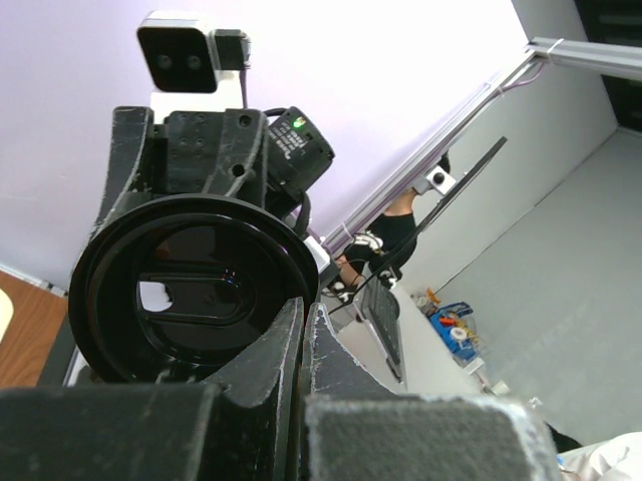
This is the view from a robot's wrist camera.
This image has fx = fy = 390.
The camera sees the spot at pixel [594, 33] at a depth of 205.4 cm.
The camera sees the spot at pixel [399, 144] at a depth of 72.4 cm.
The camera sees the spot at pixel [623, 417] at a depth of 148.7 cm.
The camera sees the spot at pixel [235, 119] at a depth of 22.7 cm.
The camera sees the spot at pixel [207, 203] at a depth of 13.4 cm.
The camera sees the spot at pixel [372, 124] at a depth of 69.5 cm.
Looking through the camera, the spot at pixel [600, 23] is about 202.8 cm away.
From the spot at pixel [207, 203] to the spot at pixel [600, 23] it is 265.7 cm.
